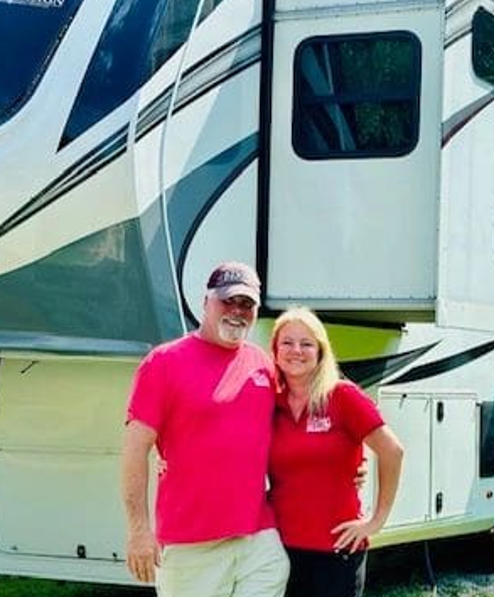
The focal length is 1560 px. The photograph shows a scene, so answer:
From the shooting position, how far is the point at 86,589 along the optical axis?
406 inches

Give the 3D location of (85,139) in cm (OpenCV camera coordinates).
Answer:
(-66, -65, 637)

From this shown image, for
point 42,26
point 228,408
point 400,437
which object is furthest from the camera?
point 400,437

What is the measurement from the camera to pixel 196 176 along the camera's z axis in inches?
270

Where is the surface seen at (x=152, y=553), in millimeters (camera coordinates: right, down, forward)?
(-294, 797, 4837)

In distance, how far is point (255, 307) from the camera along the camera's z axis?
5.09 meters

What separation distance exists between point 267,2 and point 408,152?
1.00 metres

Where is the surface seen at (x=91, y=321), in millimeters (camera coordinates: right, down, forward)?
(-649, 95, 6486)

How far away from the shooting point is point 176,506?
497 cm

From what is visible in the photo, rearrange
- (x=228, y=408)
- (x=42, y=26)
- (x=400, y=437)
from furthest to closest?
(x=400, y=437) → (x=42, y=26) → (x=228, y=408)

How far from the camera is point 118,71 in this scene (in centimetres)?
650

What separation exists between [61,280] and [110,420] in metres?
1.39

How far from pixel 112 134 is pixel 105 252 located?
0.49 m

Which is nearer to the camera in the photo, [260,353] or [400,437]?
[260,353]

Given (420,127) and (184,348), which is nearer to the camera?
(184,348)

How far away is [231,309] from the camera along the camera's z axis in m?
5.02

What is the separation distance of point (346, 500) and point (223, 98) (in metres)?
2.61

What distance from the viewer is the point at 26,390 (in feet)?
25.5

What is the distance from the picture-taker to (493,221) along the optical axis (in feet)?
26.0

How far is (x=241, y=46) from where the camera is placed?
7.31 m

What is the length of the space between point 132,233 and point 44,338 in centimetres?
58

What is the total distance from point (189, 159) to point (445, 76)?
1.36m

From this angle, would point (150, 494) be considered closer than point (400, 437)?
Yes
